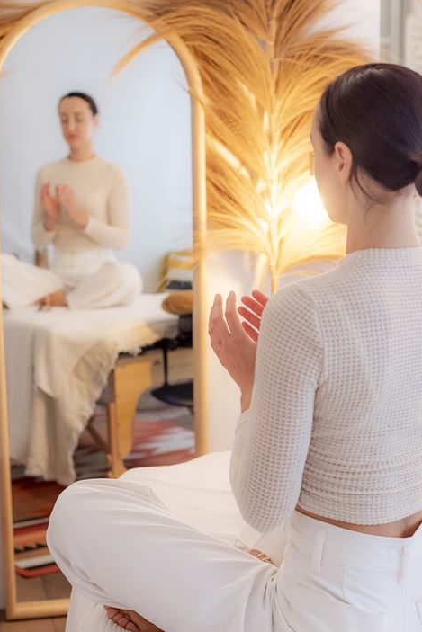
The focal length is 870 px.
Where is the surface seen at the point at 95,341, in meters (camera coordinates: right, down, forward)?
(-0.32, 0.07, 2.45)

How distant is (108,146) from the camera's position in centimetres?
238

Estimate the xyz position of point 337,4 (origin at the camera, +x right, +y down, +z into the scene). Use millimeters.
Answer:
(347, -854, 2386)

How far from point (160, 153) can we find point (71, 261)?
15.0 inches

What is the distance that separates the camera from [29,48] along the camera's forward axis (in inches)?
90.4

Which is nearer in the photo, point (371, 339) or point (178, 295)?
point (371, 339)

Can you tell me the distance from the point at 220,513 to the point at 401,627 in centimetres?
59

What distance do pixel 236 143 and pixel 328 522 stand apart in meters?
1.38

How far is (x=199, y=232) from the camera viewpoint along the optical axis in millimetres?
2435

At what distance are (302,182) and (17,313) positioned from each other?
86 centimetres

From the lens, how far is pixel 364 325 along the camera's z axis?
3.81 ft

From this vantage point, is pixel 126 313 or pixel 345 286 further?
pixel 126 313

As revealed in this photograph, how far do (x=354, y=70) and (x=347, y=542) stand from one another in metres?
0.67

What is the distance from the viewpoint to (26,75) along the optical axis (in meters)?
2.31

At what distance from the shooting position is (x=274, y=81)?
2.38 m

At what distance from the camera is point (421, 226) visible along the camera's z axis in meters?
2.75

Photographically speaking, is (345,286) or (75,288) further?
(75,288)

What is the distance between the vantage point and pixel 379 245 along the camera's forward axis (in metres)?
1.22

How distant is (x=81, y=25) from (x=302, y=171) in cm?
70

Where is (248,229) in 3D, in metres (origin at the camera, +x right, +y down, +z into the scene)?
(0.11, -0.24, 2.45)

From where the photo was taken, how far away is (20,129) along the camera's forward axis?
2330 millimetres
